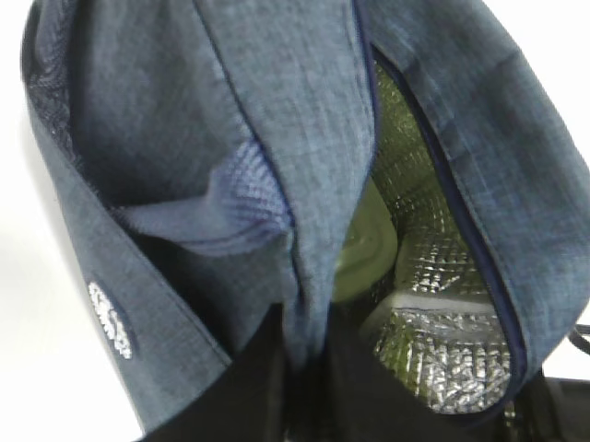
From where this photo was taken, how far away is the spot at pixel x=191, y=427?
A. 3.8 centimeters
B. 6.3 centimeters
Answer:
B
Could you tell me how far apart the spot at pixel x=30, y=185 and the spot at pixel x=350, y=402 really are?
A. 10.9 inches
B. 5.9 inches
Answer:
A
